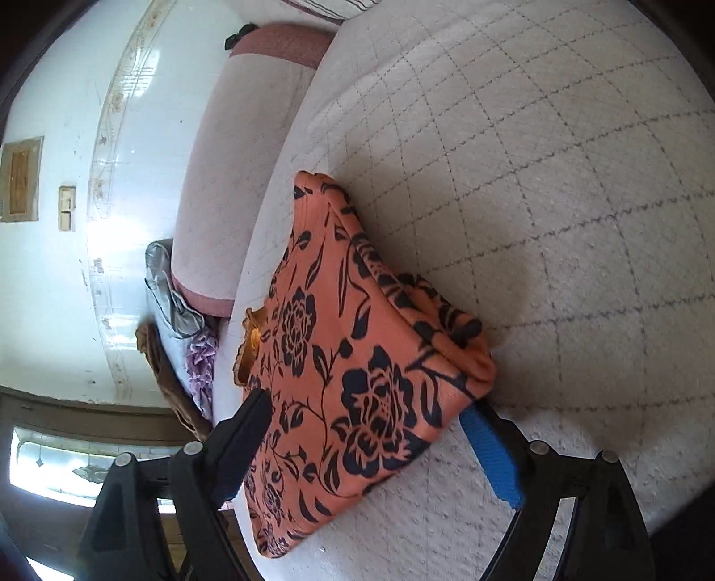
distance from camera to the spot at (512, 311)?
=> 4.9 inches
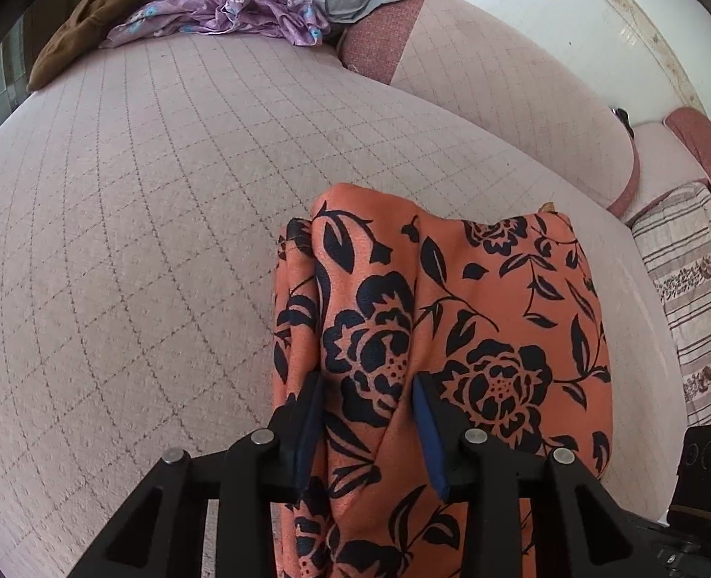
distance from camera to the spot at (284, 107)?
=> 10.6 inches
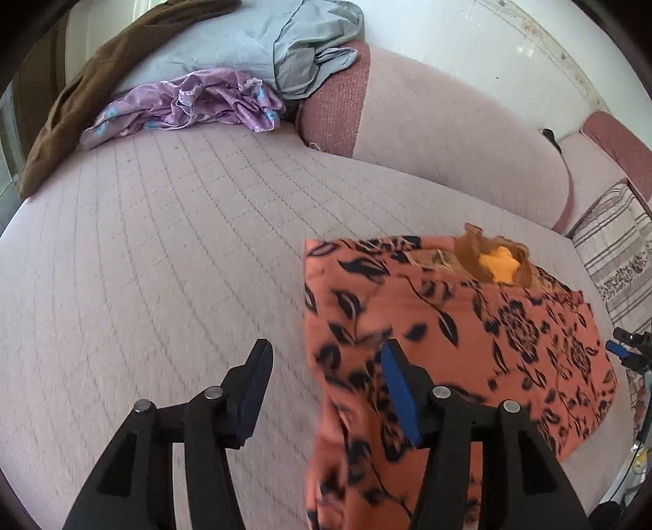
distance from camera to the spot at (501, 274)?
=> 9.4 inches
